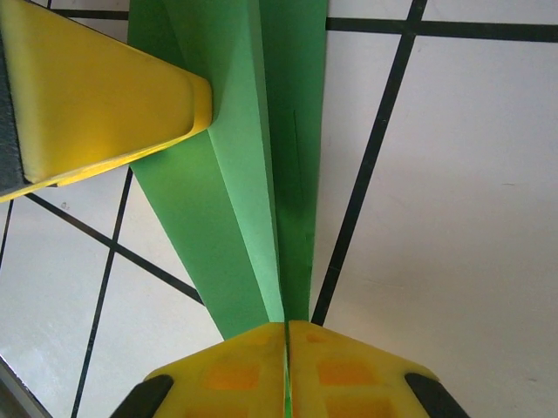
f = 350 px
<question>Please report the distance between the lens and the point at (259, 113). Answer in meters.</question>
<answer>The point at (259, 113) has a depth from the camera of 0.098 m.</answer>
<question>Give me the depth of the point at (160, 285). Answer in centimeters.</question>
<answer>The point at (160, 285) lies at roughly 13.8 cm from the camera.</answer>
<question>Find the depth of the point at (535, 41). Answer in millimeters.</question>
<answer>From the lens, the point at (535, 41) is about 79 mm away.</answer>
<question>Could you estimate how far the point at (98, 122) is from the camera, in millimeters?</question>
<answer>The estimated depth of the point at (98, 122) from the camera is 74 mm.</answer>
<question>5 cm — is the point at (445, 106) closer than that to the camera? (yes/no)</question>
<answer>No.</answer>
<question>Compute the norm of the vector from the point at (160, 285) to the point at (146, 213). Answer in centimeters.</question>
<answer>The segment joining the point at (160, 285) and the point at (146, 213) has a length of 3.0 cm.</answer>
